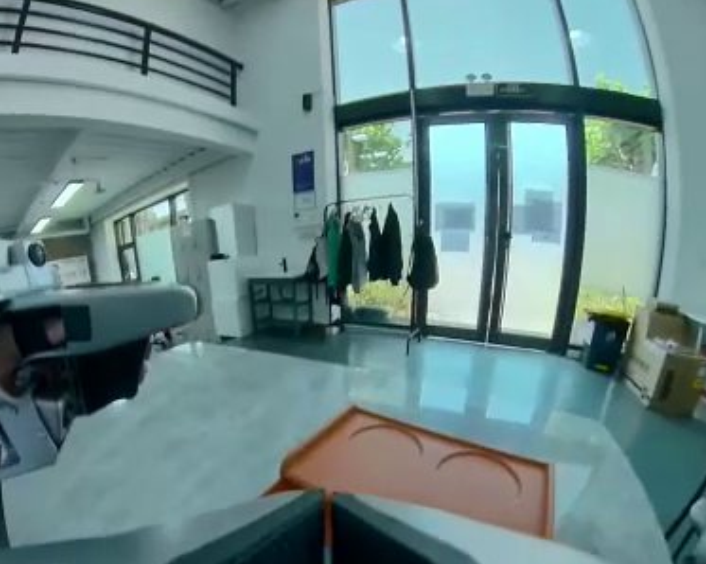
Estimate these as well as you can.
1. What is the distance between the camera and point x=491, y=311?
About 2.90 m
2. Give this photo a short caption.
Orange tray on a table indoors
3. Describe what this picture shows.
A wide-angle view from a gripper shows an orange tray on a pale tabletop in a bright, high-ceilinged room, with clothes on a rack, tall glass doors and cardboard boxes in the background.
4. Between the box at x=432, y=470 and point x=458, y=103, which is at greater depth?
Point x=458, y=103
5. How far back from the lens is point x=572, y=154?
About 2.40 m
